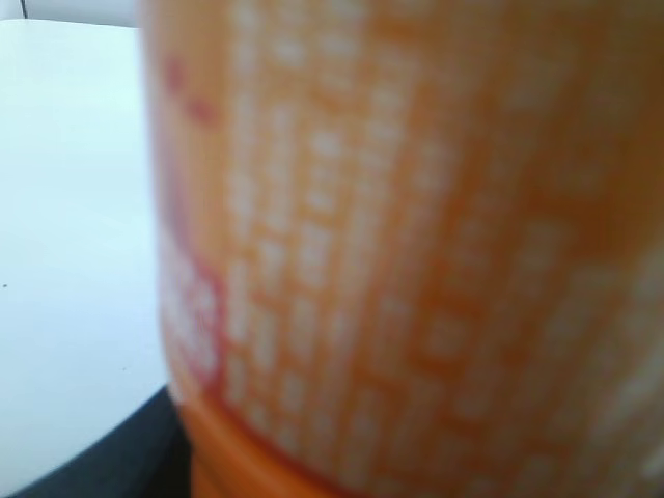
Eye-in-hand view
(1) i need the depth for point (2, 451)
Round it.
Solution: 14 centimeters
